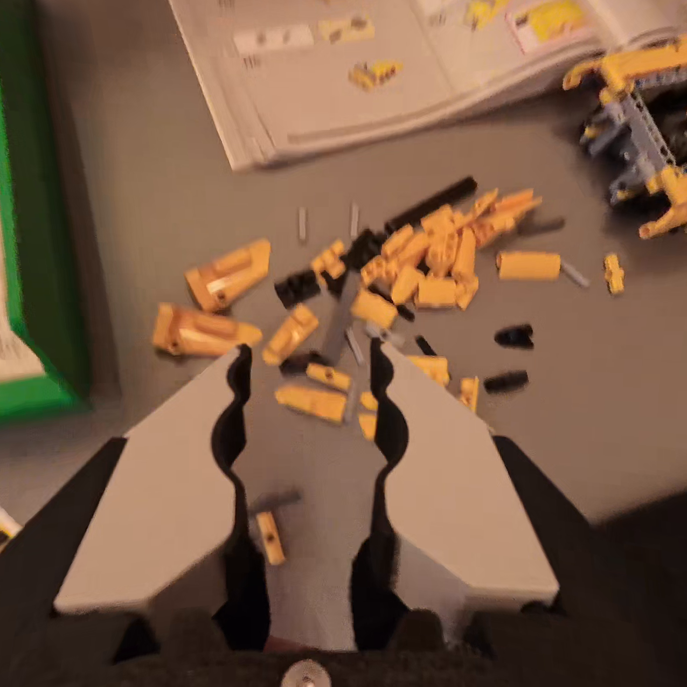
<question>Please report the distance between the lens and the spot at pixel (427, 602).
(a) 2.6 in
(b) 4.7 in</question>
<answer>(a) 2.6 in</answer>
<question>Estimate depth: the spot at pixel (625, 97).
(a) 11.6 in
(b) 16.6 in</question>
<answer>(a) 11.6 in</answer>
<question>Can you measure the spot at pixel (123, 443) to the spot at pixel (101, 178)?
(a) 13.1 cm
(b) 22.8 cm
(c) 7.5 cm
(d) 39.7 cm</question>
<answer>(b) 22.8 cm</answer>
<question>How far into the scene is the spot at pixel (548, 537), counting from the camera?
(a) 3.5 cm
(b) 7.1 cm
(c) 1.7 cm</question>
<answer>(b) 7.1 cm</answer>
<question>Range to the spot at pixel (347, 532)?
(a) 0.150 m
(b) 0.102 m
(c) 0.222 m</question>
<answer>(c) 0.222 m</answer>
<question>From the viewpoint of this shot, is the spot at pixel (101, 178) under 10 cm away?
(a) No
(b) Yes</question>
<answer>(a) No</answer>
